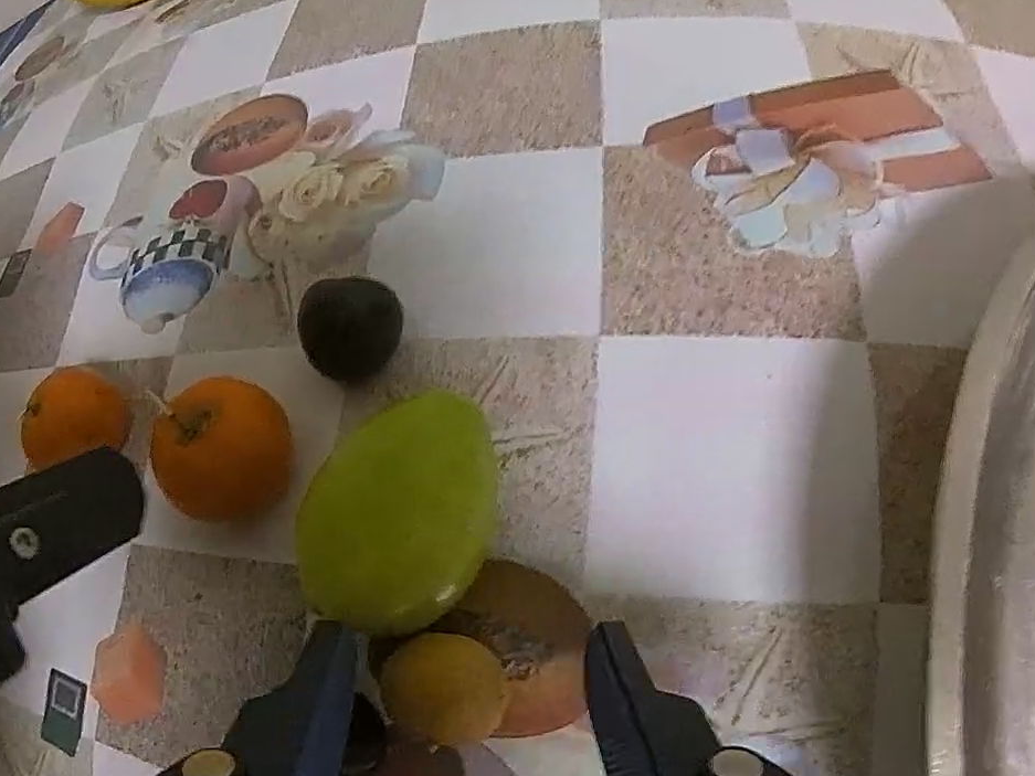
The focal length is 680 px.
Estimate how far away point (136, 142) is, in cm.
24.7
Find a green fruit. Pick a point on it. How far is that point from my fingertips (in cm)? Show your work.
Where the fingertips would meet: pixel (468, 653), depth ≈ 12.9 cm
Green fruit: pixel (395, 522), depth ≈ 12.4 cm
Ahead = object depth − fingertip depth = 12.4 − 12.9 = -0.5 cm
Right of the fingertips ≈ -1.3 cm
Down from the fingertips ≈ -2.6 cm
Straight-line distance = √(ahead² + right² + down²) = √((-0.5)² + (-1.3)² + (-2.6)²) = 2.9 cm
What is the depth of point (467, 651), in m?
0.13
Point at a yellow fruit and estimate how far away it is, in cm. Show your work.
Pixel: (444, 686)
Edges: (380, 681), (507, 697)
Span in the image = √((507 − 380)² + (697 − 681)²) = 128 px
Real span ≈ 2.5 cm
Distance = focal length × real span / span in the image = 680 × 2.5 / 128 = 13.3 cm
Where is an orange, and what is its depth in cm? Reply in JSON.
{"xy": [223, 442], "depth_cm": 14.8}
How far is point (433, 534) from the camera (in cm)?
12.5
